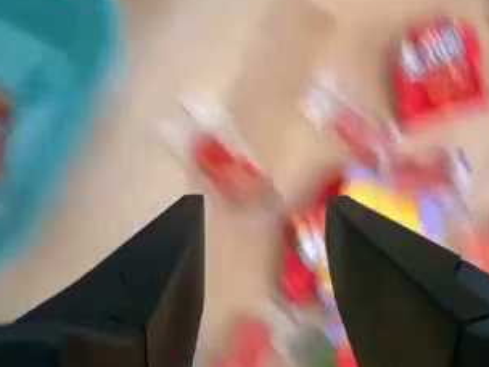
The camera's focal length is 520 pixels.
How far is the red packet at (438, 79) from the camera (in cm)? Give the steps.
Actual size ≈ 6.9 cm
Opposite edges: (431, 17), (442, 115)
Size in pixels = √((442 - 431)² + (115 - 17)²) = 99 px
Distance from the camera = focal length × actual size / size in pixels = 520 × 6.9 / 99 = 36.2 cm
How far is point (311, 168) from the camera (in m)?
0.319
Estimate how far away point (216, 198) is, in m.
0.298
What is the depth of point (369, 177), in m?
0.310
